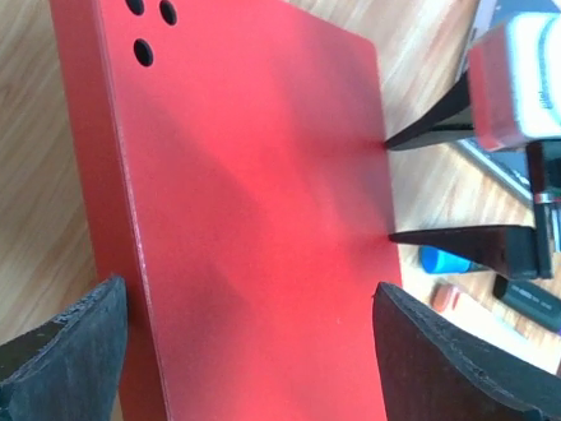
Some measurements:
depth of the point at <116, 237>: 6 in.
which farther the point at <216, 299> or the point at <165, 401>: The point at <216, 299>.
farther one between the point at <418, 241> and the point at <267, 235>: The point at <418, 241>.
which farther the point at <161, 9> or the point at <107, 357>: The point at <161, 9>.
the point at <165, 401> to the point at <161, 9> dist: 5 in.
direct distance the point at <107, 357>–the point at <216, 299>: 2 in.
the point at <418, 241> distance from the point at <116, 237>: 8 in.
